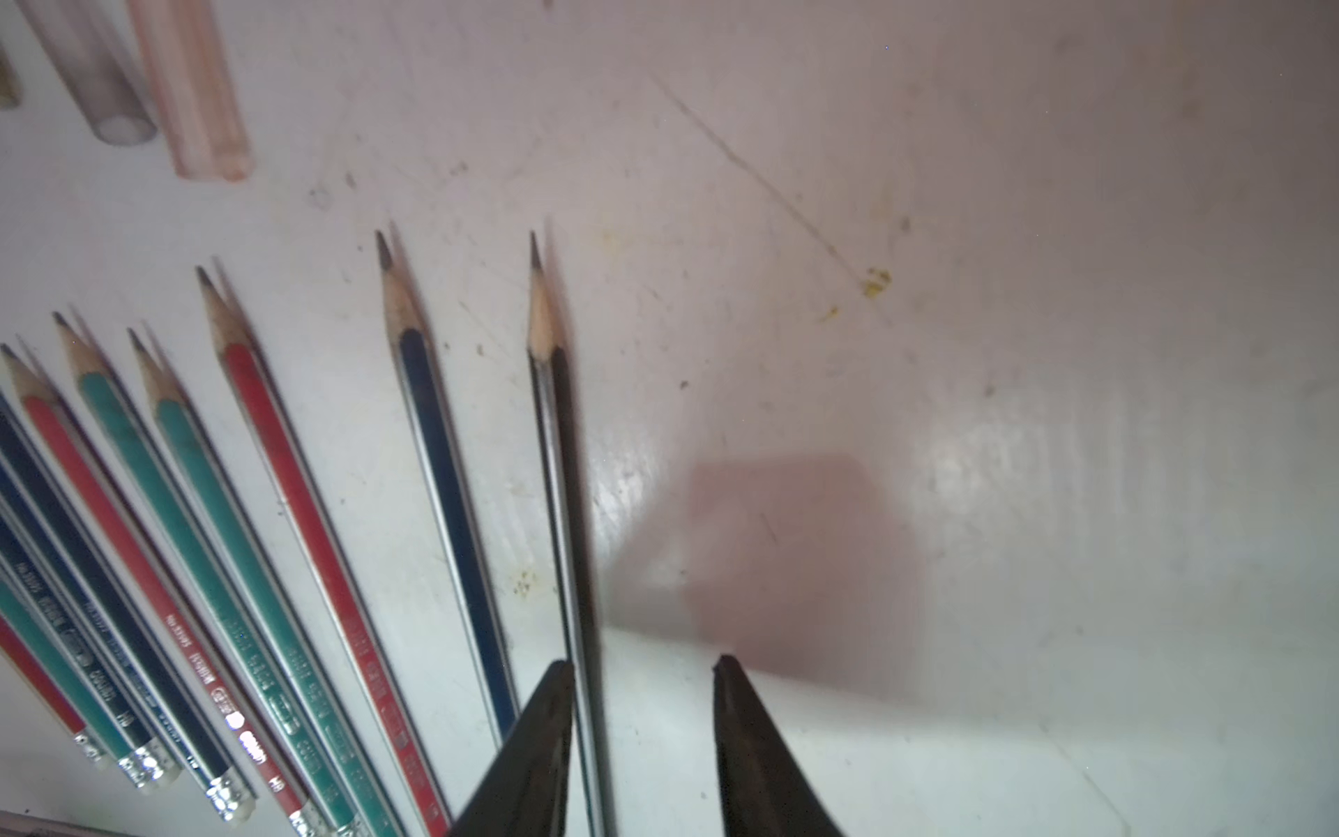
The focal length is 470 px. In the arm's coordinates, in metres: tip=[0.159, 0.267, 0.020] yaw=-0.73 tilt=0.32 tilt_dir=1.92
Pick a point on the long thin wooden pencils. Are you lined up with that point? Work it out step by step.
Long thin wooden pencils: pixel (220, 518)
Going straight down, the gripper lands at: (665, 643)
Error right in the image: about -0.125 m
Error up in the image: about 0.013 m
Image right, in the arm's axes = (cos(yaw), sin(yaw)) = (cos(-0.73), sin(-0.73)) = (0.745, -0.667)
Image up, in the arm's axes = (-sin(yaw), cos(yaw)) = (0.667, 0.745)
Move = error right * image right + error up * image up = -0.125 * (0.745, -0.667) + 0.013 * (0.667, 0.745) = (-0.084, 0.093) m
Target = tip + move = (0.159, 0.267) + (-0.084, 0.093) = (0.075, 0.360) m
Distance to move = sqrt((-0.084)^2 + 0.093^2) = 0.125 m
Lined up (within 0.02 m)? 0.125 >= 0.02, so no
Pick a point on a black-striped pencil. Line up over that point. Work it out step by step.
Black-striped pencil: pixel (558, 450)
Going straight down, the gripper lands at: (665, 643)
Error right in the image: about -0.022 m
Error up in the image: about 0.042 m
Image right, in the arm's axes = (cos(yaw), sin(yaw)) = (cos(-0.73), sin(-0.73)) = (0.745, -0.667)
Image up, in the arm's axes = (-sin(yaw), cos(yaw)) = (0.667, 0.745)
Move = error right * image right + error up * image up = -0.022 * (0.745, -0.667) + 0.042 * (0.667, 0.745) = (0.012, 0.046) m
Target = tip + move = (0.159, 0.267) + (0.012, 0.046) = (0.171, 0.313) m
Distance to move = sqrt(0.012^2 + 0.046^2) = 0.048 m
Already lined up (within 0.02 m)? 0.048 >= 0.02, so no
